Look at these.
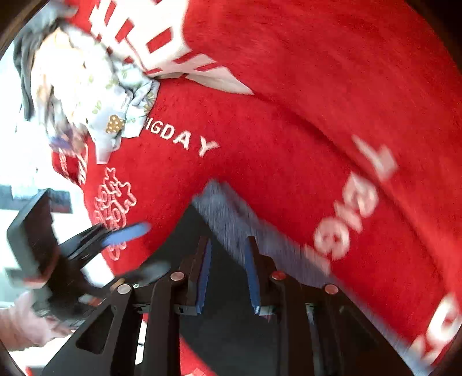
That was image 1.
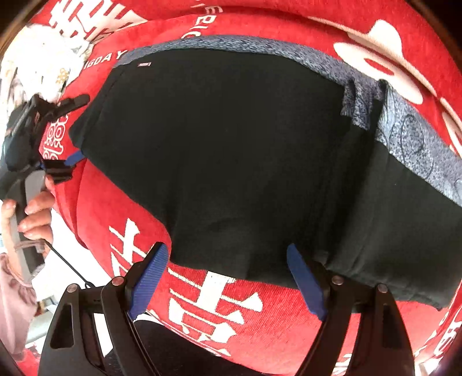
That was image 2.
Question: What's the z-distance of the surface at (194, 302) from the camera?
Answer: 156 millimeters from the camera.

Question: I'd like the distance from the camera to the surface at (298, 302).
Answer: Roughly 126 millimeters.

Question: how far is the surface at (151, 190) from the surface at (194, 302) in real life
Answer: 117 millimeters or so.

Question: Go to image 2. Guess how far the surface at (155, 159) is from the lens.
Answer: It's about 141 millimeters away.

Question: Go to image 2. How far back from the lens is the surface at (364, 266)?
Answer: 86 millimeters from the camera.

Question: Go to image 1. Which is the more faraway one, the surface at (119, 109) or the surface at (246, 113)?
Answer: The surface at (119, 109) is more distant.

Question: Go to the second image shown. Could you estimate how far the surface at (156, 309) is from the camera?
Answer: It's 184 millimeters away.

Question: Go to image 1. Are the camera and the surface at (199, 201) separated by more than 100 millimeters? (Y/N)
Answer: Y

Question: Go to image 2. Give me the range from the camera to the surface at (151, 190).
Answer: That's 142 millimeters.

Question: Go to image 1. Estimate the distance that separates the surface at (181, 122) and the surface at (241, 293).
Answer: Just about 244 millimeters.

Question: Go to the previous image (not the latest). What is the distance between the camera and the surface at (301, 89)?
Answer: I'd say 119 millimeters.

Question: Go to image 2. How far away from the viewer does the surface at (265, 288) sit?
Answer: The surface at (265, 288) sits about 134 millimeters away.

